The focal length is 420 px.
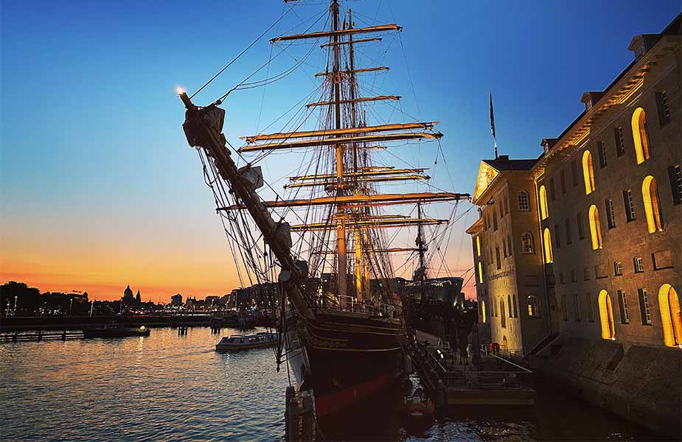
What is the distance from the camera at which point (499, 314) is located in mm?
34562

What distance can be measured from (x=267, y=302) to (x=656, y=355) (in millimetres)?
16091

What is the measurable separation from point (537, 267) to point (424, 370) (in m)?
11.0

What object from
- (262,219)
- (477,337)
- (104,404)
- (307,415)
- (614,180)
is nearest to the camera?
(307,415)

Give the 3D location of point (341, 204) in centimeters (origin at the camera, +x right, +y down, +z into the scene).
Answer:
(0, -126, 3148)

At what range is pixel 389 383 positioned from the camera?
88.2 ft

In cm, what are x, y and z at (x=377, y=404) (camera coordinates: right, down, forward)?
(201, 1021, 2316)

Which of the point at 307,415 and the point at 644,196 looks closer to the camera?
the point at 307,415

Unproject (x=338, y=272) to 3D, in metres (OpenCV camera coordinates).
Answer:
(-0.16, 3.65, 29.14)

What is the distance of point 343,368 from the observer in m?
20.5

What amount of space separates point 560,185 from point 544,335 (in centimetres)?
1041

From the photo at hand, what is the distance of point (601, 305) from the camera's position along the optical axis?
21781 mm

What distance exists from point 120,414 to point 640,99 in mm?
32924

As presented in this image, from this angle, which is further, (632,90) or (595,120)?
(595,120)

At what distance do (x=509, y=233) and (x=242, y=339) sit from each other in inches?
1893

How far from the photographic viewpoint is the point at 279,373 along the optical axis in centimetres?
4341

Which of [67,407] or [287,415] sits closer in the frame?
[287,415]

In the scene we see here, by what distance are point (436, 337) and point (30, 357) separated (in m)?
52.6

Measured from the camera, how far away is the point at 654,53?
617 inches

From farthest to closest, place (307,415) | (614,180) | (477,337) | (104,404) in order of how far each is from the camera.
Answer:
(104,404) → (477,337) → (614,180) → (307,415)

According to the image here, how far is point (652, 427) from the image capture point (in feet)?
48.8

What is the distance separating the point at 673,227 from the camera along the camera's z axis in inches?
616

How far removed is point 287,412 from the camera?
12.7 m
